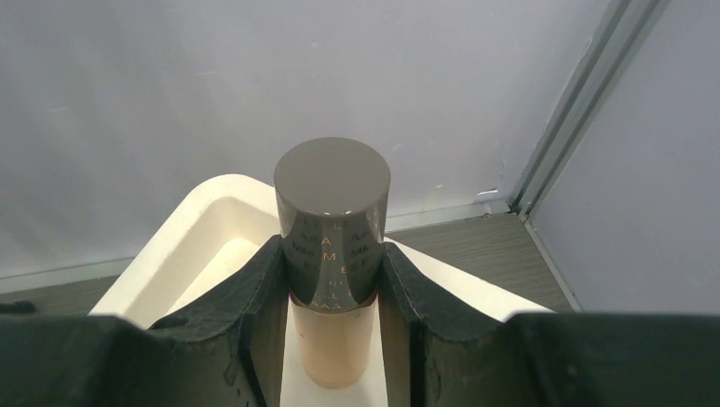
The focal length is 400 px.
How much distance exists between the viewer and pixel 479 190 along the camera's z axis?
568mm

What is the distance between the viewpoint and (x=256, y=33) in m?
0.325

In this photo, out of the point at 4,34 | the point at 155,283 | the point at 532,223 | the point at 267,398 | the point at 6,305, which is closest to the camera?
the point at 267,398

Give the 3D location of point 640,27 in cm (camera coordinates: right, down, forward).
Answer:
(25.6, -16.1, 37.5)

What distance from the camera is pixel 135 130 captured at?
36.7cm

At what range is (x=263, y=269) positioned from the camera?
0.108 metres

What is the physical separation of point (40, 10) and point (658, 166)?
528 millimetres

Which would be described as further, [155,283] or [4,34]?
[4,34]

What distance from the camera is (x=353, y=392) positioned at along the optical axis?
0.178 meters

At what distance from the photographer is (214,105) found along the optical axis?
0.368 metres

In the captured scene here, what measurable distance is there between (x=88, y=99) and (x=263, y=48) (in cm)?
15.7

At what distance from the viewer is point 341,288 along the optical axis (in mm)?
116

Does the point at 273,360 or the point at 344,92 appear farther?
the point at 344,92

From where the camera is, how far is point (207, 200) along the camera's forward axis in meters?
0.199

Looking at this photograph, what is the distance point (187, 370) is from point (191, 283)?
172 millimetres

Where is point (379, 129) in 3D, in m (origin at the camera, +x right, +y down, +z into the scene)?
(0.021, -0.080, 0.439)

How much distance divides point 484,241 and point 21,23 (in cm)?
52.9

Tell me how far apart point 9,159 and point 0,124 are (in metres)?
0.043

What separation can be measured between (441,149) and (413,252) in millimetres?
321

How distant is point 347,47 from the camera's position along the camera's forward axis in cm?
35.4

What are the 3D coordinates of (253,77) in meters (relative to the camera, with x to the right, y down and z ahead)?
(-0.095, -0.112, 0.355)

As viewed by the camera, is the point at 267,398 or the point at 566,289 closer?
the point at 267,398

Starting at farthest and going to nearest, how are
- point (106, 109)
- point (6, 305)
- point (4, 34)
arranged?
point (6, 305) → point (106, 109) → point (4, 34)
